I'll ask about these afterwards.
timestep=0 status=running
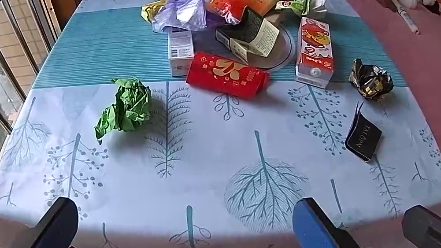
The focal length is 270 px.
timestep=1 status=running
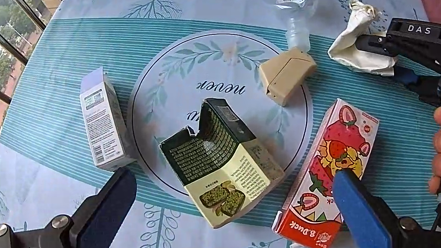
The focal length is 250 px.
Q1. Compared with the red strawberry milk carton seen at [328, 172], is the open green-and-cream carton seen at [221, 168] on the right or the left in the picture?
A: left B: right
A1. A

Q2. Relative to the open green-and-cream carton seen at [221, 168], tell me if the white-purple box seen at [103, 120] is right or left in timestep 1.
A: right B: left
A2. B

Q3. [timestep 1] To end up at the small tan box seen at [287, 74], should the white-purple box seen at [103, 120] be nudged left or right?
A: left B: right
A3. B

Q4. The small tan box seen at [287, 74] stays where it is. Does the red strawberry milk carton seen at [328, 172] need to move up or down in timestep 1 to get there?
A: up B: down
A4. A

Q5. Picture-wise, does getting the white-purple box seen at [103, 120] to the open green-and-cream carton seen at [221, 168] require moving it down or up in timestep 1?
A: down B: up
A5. A

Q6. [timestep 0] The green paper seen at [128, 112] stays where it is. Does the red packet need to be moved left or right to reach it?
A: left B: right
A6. A

